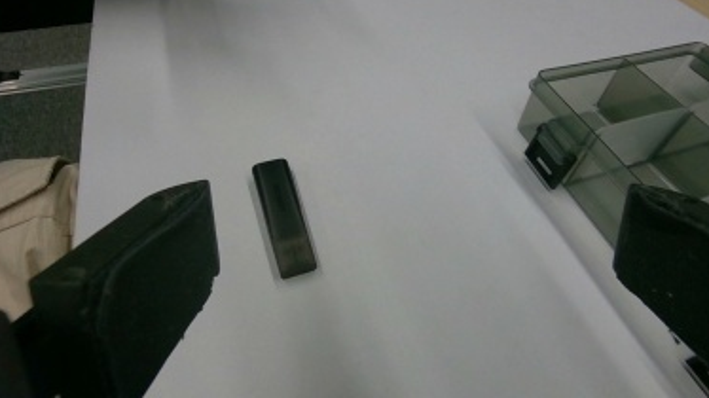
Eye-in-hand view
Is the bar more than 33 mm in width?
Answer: No
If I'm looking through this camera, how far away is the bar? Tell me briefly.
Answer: The bar sits about 191 mm away.
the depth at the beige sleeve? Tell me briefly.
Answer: Estimated at 253 mm.
